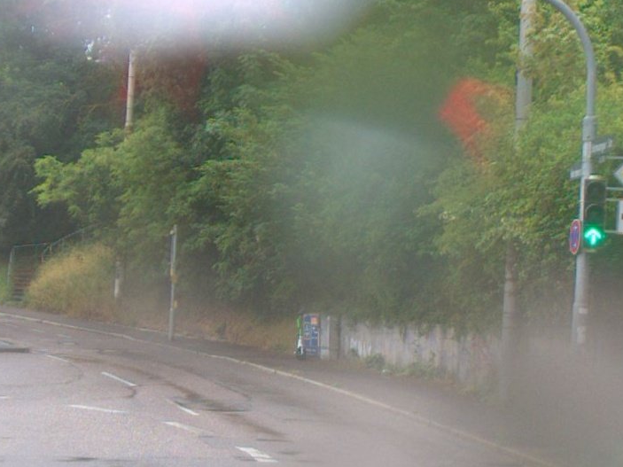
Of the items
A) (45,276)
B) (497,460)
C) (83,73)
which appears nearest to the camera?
(497,460)

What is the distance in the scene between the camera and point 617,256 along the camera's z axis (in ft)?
72.7

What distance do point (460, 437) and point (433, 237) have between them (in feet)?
31.6

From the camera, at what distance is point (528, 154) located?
23.0 metres

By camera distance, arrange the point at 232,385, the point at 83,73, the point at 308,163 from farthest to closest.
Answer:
the point at 83,73
the point at 308,163
the point at 232,385

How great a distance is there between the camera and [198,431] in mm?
19131

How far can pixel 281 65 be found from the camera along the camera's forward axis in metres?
36.3

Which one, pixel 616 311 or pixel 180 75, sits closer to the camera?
pixel 616 311

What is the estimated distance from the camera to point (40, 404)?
23.1m

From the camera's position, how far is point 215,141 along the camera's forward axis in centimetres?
4260

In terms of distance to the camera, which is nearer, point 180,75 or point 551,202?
point 551,202

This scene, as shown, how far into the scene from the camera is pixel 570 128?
72.3ft

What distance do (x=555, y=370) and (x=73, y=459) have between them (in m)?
10.7

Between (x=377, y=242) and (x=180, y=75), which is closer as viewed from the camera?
(x=377, y=242)

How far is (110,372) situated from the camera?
30.1 meters

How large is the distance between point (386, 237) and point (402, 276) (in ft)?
8.59

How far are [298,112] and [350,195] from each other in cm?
597

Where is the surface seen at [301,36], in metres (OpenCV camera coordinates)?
(-0.32, -6.04, 46.76)

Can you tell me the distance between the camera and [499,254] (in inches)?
1022

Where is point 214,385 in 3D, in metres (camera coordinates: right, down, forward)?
(-1.88, 2.82, 27.65)

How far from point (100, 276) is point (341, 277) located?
19.6 meters

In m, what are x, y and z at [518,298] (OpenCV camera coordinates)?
(3.59, 1.07, 24.93)

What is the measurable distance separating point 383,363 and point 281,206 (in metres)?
4.59
